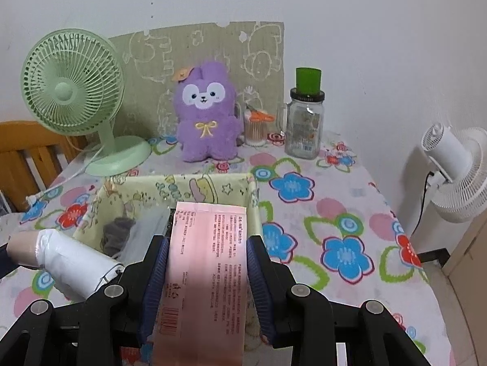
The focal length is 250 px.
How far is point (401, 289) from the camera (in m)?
0.23
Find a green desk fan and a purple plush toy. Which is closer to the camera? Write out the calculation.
Green desk fan: at (73, 77), depth ~ 36.7 cm
Purple plush toy: at (209, 128), depth ~ 50.6 cm
Compare the depths: 36.7 < 50.6
Closer: green desk fan
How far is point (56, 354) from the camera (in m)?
0.05
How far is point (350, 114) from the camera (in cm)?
57.8
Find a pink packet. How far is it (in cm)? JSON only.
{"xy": [200, 332], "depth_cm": 9.7}
